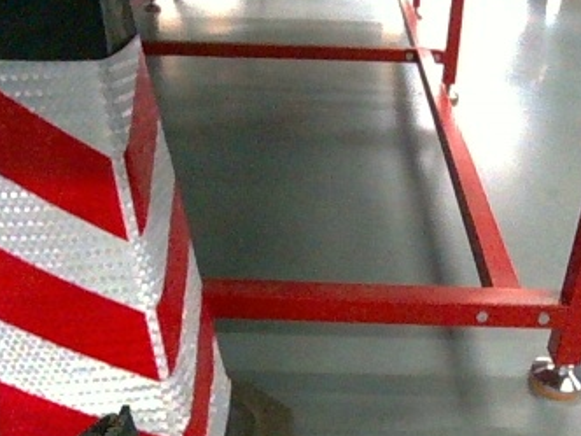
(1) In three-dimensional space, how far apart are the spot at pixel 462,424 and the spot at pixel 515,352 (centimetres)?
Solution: Best guess: 18.9 cm.
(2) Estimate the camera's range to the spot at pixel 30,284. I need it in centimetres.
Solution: I'd say 57.6 cm.
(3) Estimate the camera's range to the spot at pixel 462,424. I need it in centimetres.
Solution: About 90.1 cm.
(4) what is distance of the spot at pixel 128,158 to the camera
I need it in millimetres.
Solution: Looks like 553 mm.
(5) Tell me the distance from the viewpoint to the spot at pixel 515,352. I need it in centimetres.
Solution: About 103.5 cm from the camera.
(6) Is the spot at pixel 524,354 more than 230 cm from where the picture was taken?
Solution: no
